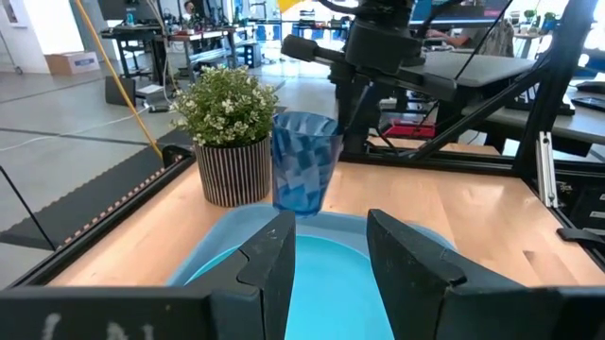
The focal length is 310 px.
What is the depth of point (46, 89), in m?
4.705
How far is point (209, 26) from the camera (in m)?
4.817
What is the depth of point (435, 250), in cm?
7.2
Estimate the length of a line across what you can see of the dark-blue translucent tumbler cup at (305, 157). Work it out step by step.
Real span ~ 13.2 cm
Edge pixels: (302, 217), (308, 113)
Span in pixels = sqrt((308 - 302)**2 + (217 - 113)**2) = 104 px
